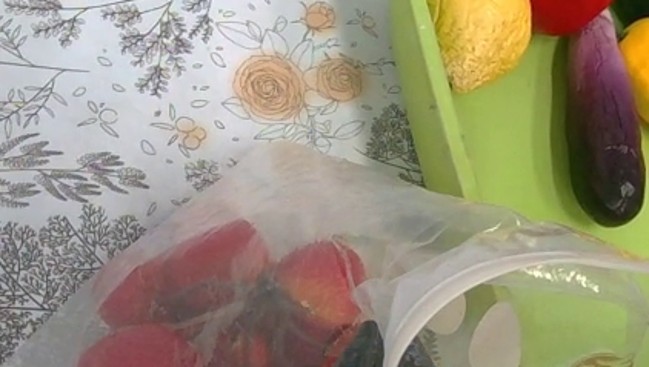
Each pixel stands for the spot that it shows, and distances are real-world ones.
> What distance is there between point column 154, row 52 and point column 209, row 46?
2.9 cm
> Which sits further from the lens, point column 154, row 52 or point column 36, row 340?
point column 154, row 52
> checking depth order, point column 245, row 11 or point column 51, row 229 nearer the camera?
point column 51, row 229
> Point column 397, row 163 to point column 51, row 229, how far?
18.1 cm
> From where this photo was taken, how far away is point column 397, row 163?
38.0 cm
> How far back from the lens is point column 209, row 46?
37.1 cm
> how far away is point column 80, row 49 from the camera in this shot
35.2 cm
